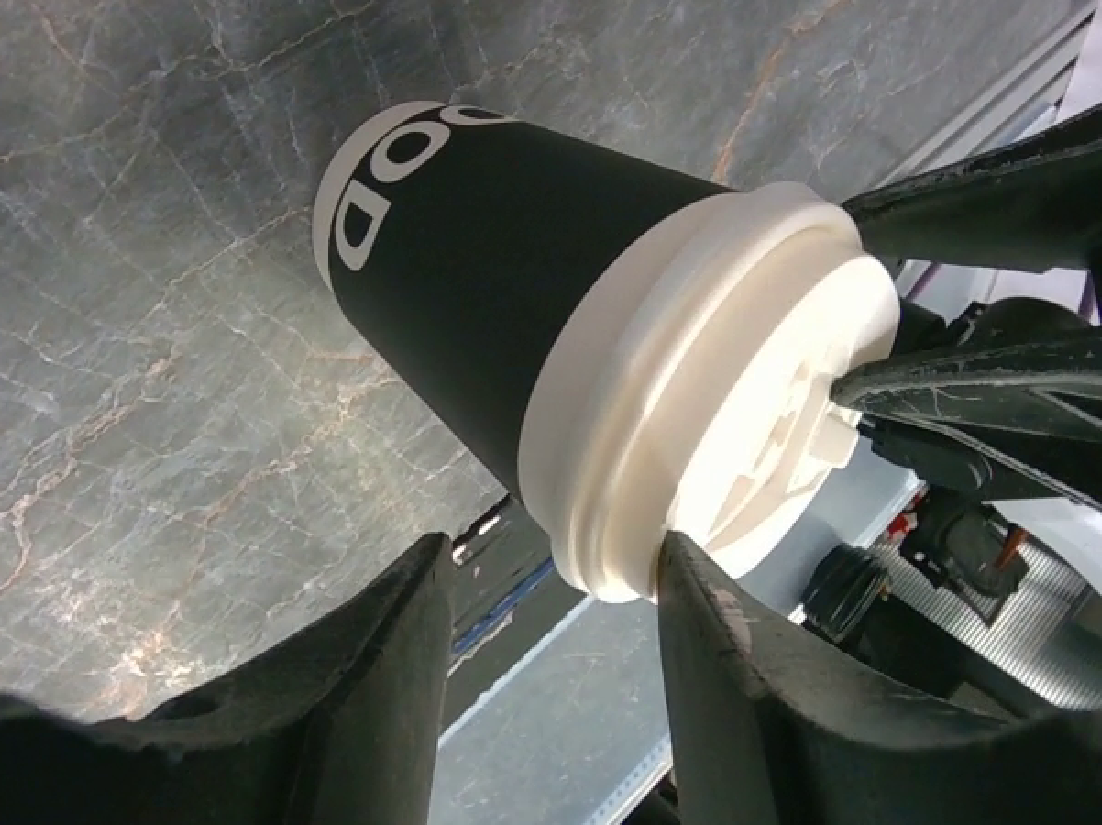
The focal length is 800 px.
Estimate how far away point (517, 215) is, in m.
0.148
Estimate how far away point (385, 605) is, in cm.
10.2
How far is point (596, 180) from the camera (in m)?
0.149
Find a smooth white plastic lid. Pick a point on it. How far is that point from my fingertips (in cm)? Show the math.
Where the fingertips would meet: pixel (550, 542), depth ≈ 14.9 cm
Smooth white plastic lid: pixel (686, 431), depth ≈ 12.5 cm
Ahead = object depth - fingertip depth = 12.5 - 14.9 = -2.4 cm
Right of the fingertips ≈ 2.2 cm
Down from the fingertips ≈ -2.0 cm
Total distance = √(ahead² + right² + down²) = √((-2.4)² + 2.2² + (-2.0)²) = 3.8 cm
